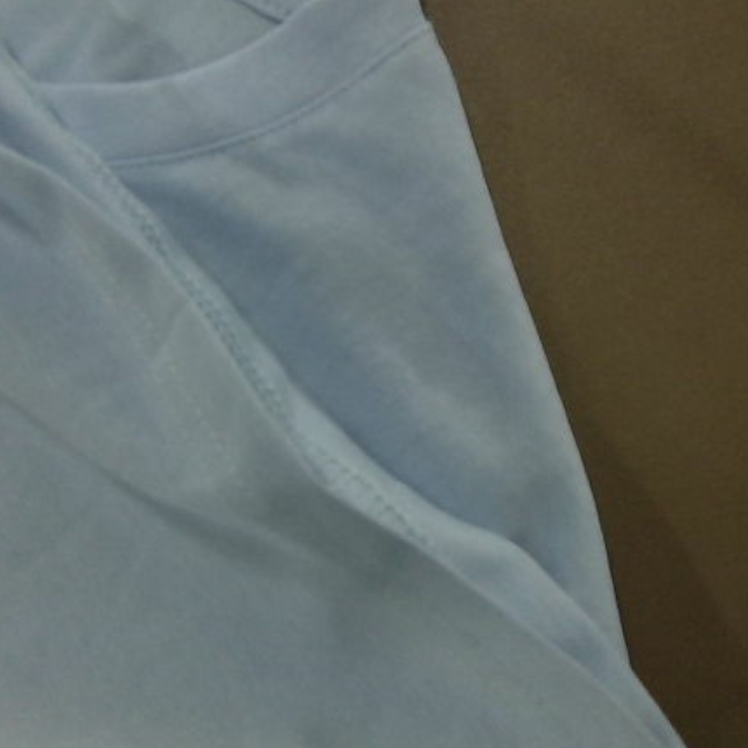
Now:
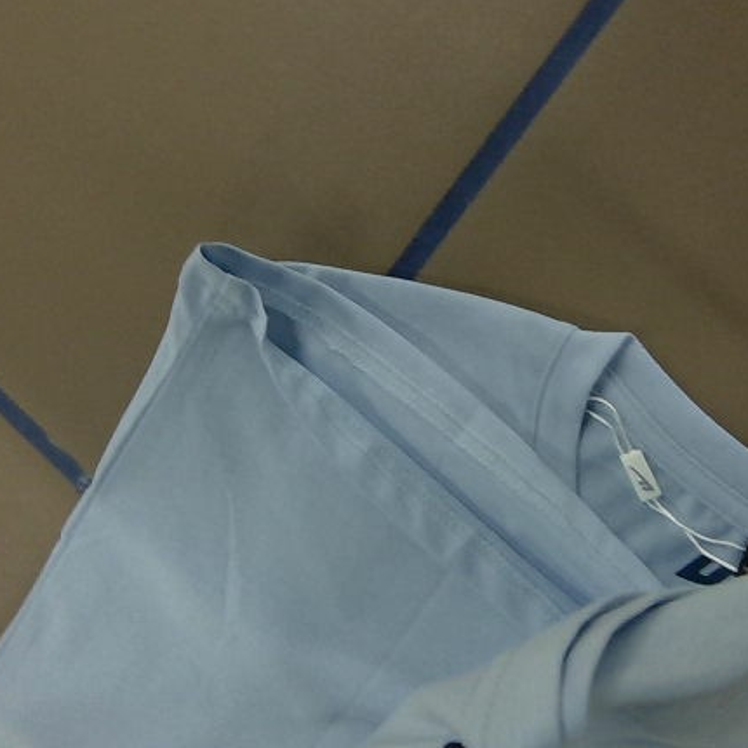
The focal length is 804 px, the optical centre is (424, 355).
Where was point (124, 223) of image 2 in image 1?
out of view
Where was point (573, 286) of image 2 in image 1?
out of view
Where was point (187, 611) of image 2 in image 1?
out of view
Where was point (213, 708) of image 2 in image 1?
out of view
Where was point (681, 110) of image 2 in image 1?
out of view
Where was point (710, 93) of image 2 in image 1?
out of view
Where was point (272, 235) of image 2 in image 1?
out of view
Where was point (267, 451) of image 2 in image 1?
out of view
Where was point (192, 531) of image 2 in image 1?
out of view
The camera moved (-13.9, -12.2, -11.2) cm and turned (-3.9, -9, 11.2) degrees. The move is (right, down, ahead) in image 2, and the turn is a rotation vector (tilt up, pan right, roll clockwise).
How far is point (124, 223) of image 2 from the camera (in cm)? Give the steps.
Match in image 1: out of view, so can't triangulate
Estimated depth ≈ 34.6 cm
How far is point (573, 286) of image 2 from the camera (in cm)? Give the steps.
Match in image 1: out of view, so can't triangulate
Estimated depth ≈ 29.3 cm
